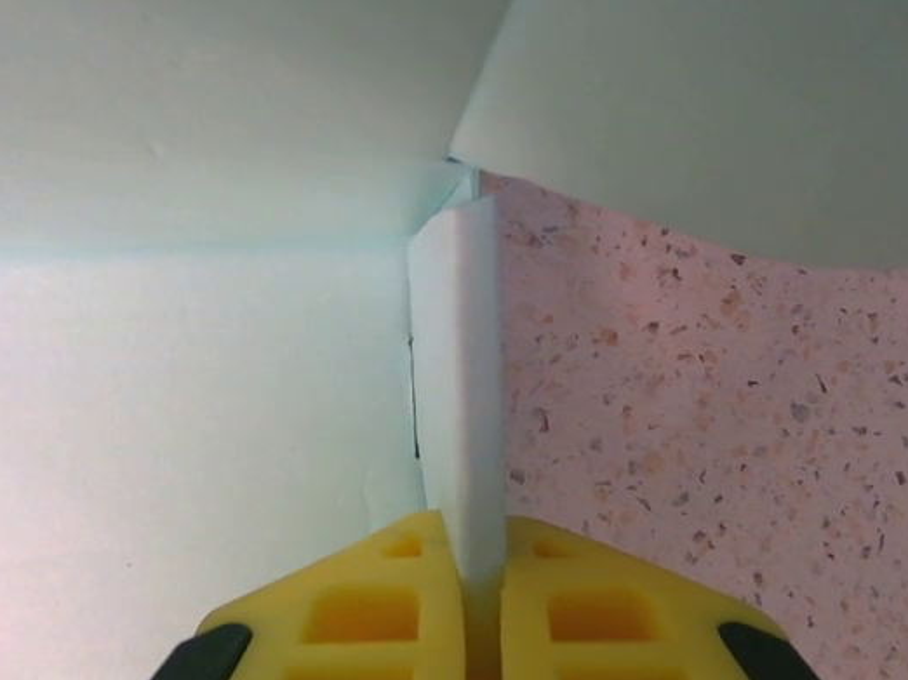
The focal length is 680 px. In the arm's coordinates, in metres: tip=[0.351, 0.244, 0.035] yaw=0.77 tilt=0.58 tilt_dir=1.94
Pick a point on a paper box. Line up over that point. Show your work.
Paper box: pixel (213, 100)
Where the gripper would land: (452, 516)
Error right in the picture ≈ -0.038 m
Error up in the picture ≈ 0.066 m
Picture right, in the arm's axes = (cos(yaw), sin(yaw)) = (cos(0.77), sin(0.77)) = (0.718, 0.696)
Picture up, in the arm's axes = (-sin(yaw), cos(yaw)) = (-0.696, 0.718)
Move = error right × picture right + error up × picture up = -0.038 × (0.718, 0.696) + 0.066 × (-0.696, 0.718) = (-0.073, 0.021) m
Target = tip + move = (0.351, 0.244) + (-0.073, 0.021) = (0.278, 0.265) m
Length of the move = √((-0.073)² + 0.021²) = 0.076 m
Lined up before the move (within 0.02 m)? 0.076 ≥ 0.02, so no
